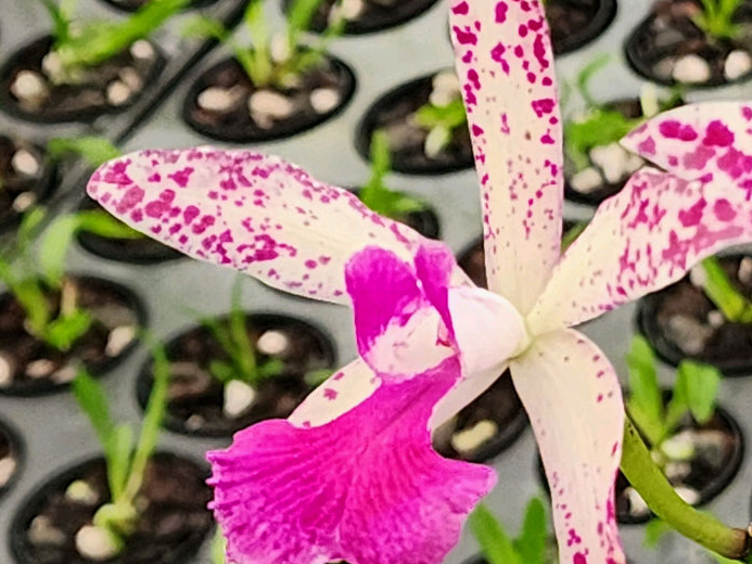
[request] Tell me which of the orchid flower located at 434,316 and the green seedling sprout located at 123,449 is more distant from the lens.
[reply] Depth comparison of the orchid flower located at 434,316 and the green seedling sprout located at 123,449: the farther is the green seedling sprout.
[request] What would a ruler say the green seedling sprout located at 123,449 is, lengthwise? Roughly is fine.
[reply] The true length of the green seedling sprout located at 123,449, not its pixel size, is 0.06 metres.
